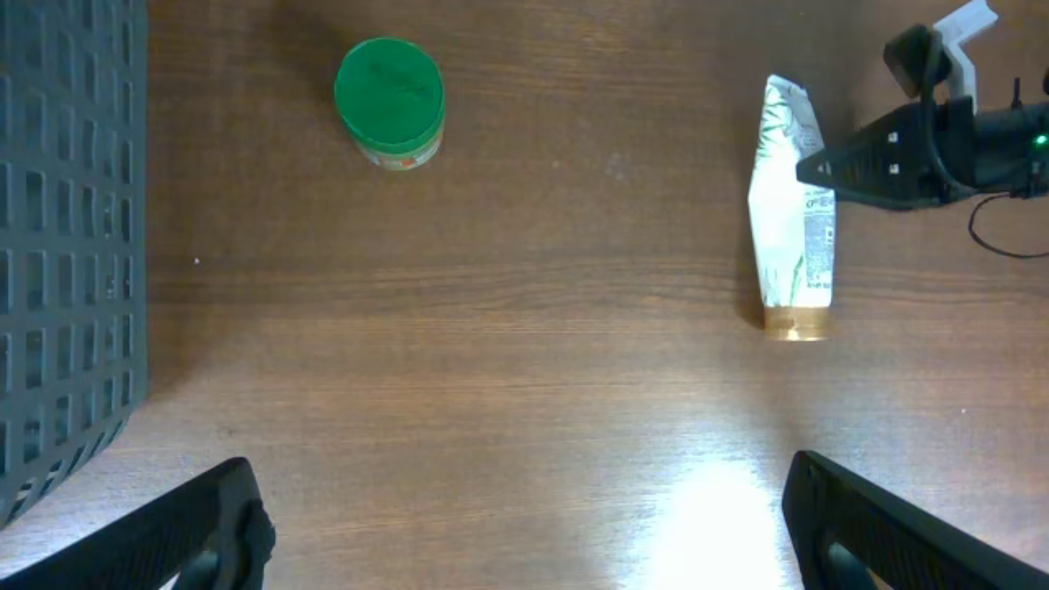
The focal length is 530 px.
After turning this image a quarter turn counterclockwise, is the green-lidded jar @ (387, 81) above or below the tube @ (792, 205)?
Below.

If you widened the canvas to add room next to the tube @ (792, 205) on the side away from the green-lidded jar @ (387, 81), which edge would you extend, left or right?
Right.

